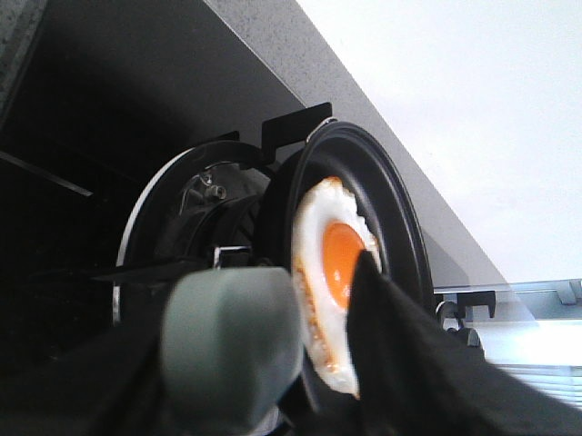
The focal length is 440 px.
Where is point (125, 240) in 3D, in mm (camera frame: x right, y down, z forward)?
(-71, 18, 192)

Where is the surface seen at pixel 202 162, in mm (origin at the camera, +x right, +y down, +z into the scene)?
(-49, -19, 243)

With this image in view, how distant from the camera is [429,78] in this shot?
0.475m

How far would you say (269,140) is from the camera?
279 millimetres

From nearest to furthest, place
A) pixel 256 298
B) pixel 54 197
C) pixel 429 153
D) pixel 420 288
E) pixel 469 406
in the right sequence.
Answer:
1. pixel 469 406
2. pixel 256 298
3. pixel 54 197
4. pixel 420 288
5. pixel 429 153

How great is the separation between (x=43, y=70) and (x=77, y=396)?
6.71 inches

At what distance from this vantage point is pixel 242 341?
9.4cm

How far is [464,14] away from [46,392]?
0.425 metres

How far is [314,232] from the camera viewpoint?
214 millimetres

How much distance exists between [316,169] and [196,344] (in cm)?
15.9

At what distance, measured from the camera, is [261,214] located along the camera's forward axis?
186 millimetres

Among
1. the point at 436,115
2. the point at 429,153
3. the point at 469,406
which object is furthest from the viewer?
the point at 429,153

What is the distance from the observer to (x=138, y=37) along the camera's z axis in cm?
24.3

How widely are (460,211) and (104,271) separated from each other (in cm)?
71.5

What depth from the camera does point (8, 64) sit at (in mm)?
181

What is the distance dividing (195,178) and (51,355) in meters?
0.104

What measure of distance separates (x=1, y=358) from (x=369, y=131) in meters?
0.424

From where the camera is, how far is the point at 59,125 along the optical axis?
19.4 centimetres

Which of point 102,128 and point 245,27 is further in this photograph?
point 245,27

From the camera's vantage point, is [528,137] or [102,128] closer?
[102,128]

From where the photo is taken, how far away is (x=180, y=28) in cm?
27.3

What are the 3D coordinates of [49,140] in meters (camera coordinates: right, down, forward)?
(-0.102, -0.024, 0.189)

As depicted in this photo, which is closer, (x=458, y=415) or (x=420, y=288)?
(x=458, y=415)
